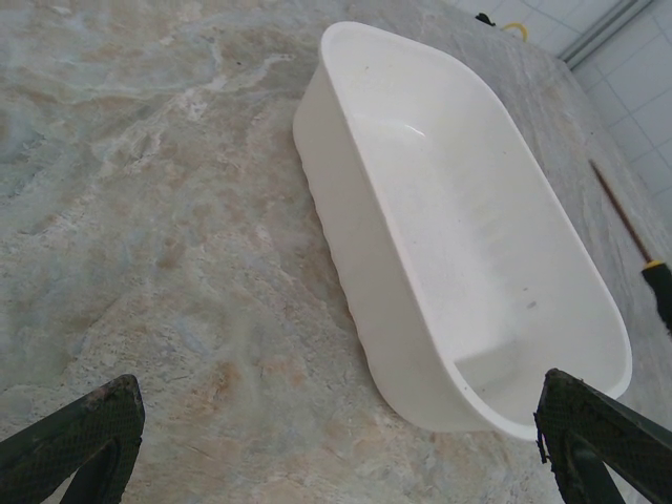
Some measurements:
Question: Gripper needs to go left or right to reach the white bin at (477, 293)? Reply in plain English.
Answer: Relative to my fingers, the white bin is on my right.

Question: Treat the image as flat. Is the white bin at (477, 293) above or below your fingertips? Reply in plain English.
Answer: The white bin at (477, 293) appears above the fingertips in the image.

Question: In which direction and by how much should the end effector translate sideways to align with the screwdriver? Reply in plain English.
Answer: Laterally, the screwdriver lies away from the gripper tips by 9.5 inches to the right.

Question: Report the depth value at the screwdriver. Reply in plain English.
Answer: From the viewpoint of this photo, the screwdriver is 12.1 inches away.

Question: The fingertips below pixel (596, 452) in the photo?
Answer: No.

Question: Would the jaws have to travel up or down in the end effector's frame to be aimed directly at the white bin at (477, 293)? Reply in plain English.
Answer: To aim directly at the white bin at (477, 293), the end effector must shift, in its own frame, down.

